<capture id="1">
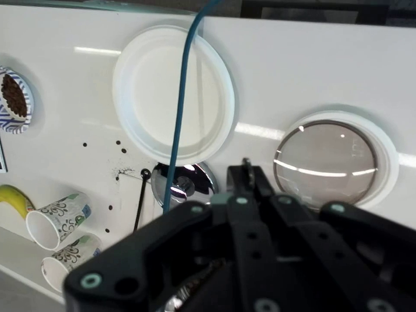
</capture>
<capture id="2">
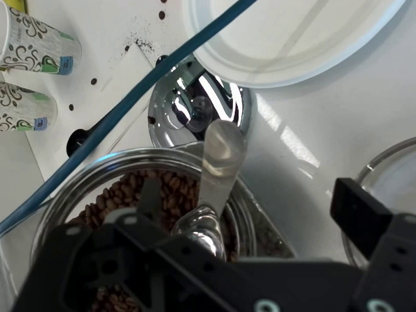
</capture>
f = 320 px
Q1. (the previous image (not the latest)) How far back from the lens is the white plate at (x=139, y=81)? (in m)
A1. 0.54 meters

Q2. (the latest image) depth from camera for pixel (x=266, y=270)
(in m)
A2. 0.09 meters

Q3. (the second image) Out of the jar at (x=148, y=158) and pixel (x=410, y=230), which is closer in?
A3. pixel (x=410, y=230)

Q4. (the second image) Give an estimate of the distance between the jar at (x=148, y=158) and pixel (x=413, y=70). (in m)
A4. 0.20 meters

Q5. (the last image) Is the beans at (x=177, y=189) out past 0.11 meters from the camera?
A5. yes

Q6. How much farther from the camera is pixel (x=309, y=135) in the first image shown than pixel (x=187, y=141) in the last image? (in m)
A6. 0.11 meters

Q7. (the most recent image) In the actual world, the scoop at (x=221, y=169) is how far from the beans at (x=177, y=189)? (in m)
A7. 0.07 meters

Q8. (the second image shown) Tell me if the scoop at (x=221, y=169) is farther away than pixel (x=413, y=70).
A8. no

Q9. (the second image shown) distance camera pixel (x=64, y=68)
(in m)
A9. 0.48 meters

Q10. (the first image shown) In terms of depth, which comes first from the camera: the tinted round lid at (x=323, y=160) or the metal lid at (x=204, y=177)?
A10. the tinted round lid

